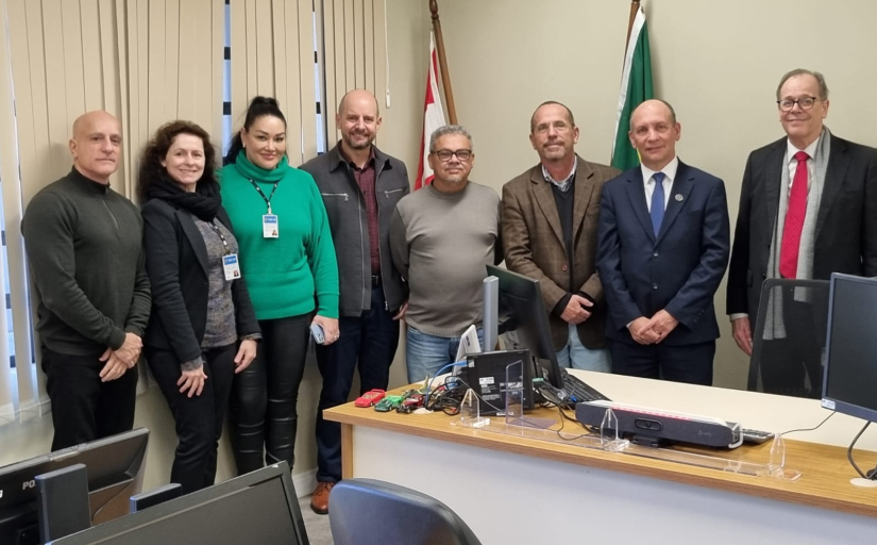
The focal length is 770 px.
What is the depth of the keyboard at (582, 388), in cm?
238.3
